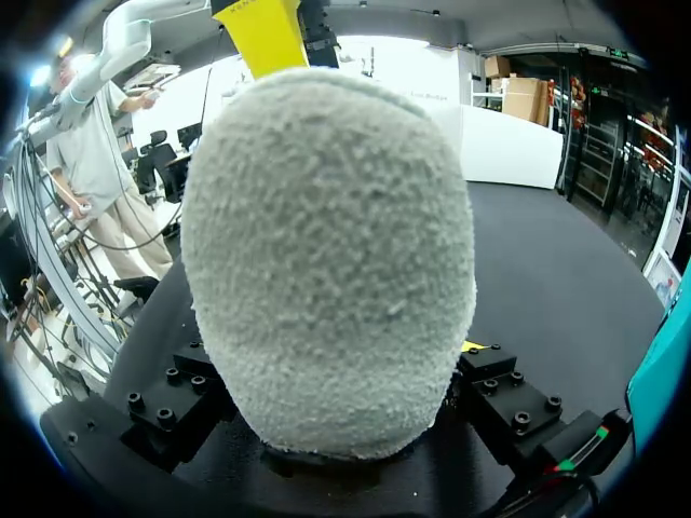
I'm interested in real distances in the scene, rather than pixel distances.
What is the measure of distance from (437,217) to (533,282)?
190 millimetres

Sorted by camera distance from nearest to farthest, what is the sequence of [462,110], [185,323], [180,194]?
[185,323] → [462,110] → [180,194]

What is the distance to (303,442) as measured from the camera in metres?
0.049

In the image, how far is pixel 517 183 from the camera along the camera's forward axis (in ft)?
1.194

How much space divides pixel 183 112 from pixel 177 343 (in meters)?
4.744

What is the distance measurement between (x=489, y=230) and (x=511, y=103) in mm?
3589

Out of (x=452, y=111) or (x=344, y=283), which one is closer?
(x=344, y=283)

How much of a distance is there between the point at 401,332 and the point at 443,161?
0.122 ft

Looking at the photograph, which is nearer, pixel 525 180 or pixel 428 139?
pixel 428 139

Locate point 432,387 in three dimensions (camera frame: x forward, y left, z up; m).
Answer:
(0.052, -0.023, -0.037)

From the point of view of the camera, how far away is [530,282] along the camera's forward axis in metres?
0.154

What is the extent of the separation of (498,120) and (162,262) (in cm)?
165.3

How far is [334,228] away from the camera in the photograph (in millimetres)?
40

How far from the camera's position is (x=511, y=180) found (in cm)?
36.0

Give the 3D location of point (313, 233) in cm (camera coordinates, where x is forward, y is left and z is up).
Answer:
(4.0, 0.6, 0.4)

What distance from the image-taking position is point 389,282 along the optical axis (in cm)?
4.3

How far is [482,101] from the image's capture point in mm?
3239

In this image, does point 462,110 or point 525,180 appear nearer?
point 462,110

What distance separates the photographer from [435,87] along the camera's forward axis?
3.327m

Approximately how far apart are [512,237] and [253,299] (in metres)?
0.269

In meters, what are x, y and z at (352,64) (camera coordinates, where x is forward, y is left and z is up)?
(1.190, -0.039, 1.335)

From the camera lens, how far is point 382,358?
4.7 cm

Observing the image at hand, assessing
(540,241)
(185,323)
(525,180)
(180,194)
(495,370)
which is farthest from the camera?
(180,194)
